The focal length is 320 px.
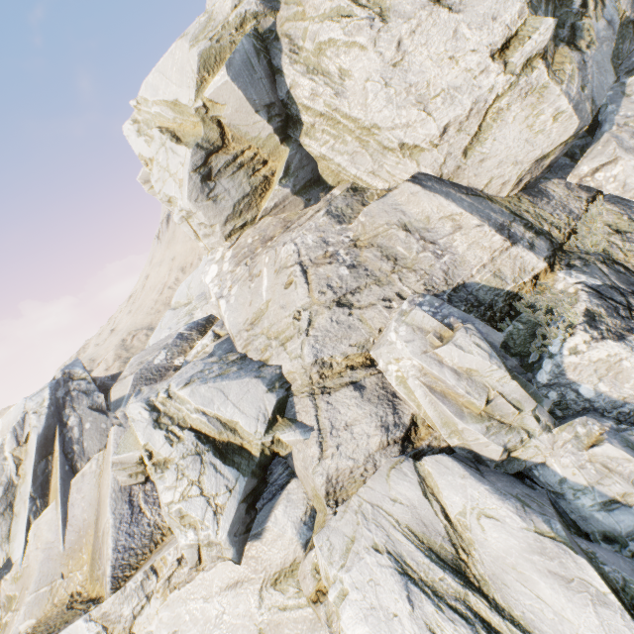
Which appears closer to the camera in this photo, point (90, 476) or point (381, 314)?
point (381, 314)

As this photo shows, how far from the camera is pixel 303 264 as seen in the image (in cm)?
1130

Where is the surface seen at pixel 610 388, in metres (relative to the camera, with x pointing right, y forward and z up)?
(6.40, 6.90, -1.56)

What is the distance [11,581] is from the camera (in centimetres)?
991

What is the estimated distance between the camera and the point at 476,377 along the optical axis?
6887 millimetres

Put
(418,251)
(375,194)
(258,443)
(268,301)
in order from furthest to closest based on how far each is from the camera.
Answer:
(375,194) > (268,301) > (418,251) > (258,443)

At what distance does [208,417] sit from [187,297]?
15.7 m

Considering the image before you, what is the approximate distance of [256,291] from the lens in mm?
12227

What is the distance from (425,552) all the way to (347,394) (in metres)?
3.71

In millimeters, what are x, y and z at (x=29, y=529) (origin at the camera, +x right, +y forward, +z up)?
(-9539, 10508, -7044)

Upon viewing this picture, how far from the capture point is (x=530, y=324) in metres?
8.33

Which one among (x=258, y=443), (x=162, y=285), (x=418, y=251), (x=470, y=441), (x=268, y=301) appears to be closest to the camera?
(x=470, y=441)

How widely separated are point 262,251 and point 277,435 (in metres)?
7.76

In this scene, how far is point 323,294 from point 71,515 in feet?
35.6

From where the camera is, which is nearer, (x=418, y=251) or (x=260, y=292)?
(x=418, y=251)

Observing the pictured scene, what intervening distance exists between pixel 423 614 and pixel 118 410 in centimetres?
1144

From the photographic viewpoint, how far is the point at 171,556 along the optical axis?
8.26m

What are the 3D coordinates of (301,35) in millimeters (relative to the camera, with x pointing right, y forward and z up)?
(-577, 11906, 10585)

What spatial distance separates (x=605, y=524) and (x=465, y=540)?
8.06ft

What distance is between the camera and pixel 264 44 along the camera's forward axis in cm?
1246

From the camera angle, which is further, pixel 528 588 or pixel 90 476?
pixel 90 476

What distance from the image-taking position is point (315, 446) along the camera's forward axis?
26.4ft

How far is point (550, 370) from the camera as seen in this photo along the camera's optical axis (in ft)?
24.1
